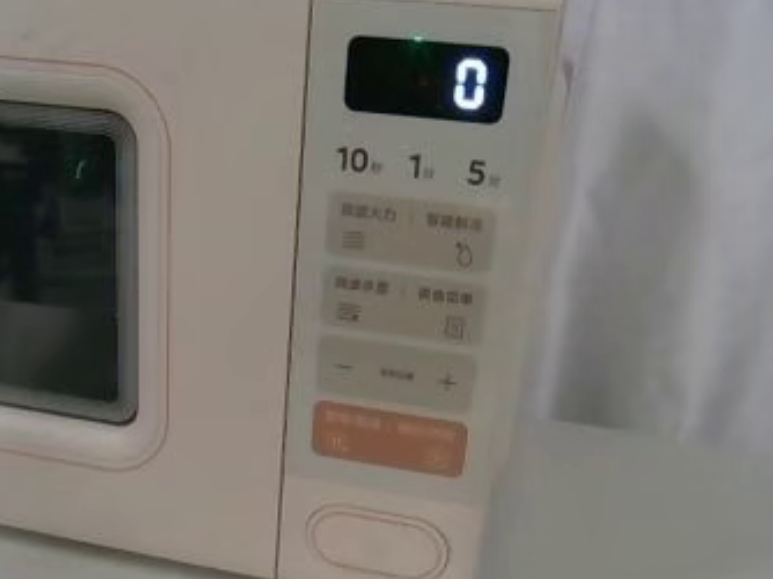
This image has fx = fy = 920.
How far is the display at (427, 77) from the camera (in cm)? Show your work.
Actual span ≈ 5.2 cm
Endpoints: (348, 70), (505, 85)
Span in pixels = √((505 - 348)² + (85 - 70)²) = 158 px
Depth = focal length · actual span / span in pixels = 920 · 5.2 / 158 = 30.3 cm
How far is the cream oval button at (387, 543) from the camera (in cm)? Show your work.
Actual span ≈ 5.7 cm
Endpoints: (306, 529), (447, 555)
Span in pixels = √((447 - 306)² + (555 - 529)²) = 143 px
Depth = focal length · actual span / span in pixels = 920 · 5.7 / 143 = 36.7 cm
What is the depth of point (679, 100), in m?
0.603
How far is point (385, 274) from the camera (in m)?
0.325
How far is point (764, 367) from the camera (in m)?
0.645
